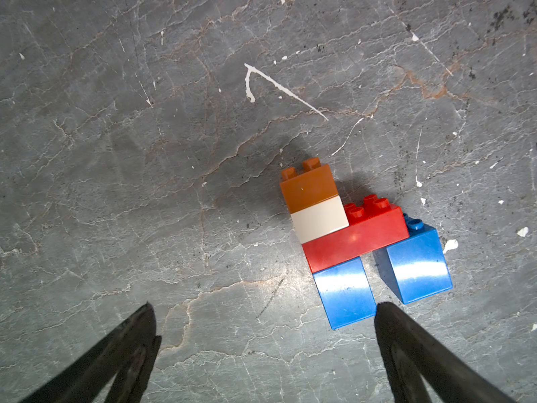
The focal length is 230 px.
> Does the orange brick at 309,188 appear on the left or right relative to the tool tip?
right
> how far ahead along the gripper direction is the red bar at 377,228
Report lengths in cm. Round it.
about 5 centimeters
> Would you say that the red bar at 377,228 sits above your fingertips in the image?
yes
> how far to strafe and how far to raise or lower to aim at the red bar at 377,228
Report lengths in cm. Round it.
right: 7 centimeters and up: 1 centimeter
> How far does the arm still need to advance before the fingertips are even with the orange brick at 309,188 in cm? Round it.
about 6 centimeters
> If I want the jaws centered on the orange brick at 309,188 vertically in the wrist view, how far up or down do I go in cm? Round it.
up: 3 centimeters
